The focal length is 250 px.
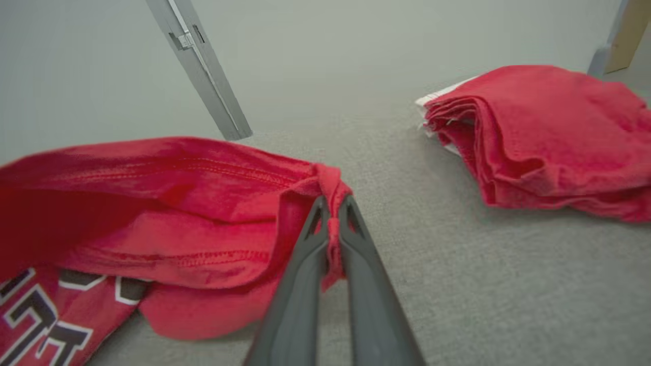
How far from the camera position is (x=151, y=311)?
0.15 metres

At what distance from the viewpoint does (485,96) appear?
14.9 cm

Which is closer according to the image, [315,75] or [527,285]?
[527,285]

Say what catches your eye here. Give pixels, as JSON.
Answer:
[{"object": "hem", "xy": [330, 188]}]

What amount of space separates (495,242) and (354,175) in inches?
4.52

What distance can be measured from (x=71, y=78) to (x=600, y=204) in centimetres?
84.8

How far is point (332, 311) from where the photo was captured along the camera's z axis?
0.461 ft

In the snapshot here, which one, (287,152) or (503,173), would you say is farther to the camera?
(287,152)

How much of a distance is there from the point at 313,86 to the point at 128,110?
0.44m

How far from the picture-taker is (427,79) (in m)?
0.62

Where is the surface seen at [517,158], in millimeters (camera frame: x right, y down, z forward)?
(100, -13, 130)

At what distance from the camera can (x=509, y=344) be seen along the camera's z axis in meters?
0.11

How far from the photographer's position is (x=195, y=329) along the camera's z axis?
0.14m

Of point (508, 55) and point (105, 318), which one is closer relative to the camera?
point (105, 318)

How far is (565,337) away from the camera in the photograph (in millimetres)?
108

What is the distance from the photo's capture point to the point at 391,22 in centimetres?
53.2

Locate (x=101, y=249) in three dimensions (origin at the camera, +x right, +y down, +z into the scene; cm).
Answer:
(-12.7, 3.8, 13.9)

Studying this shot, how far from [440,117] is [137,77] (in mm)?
643
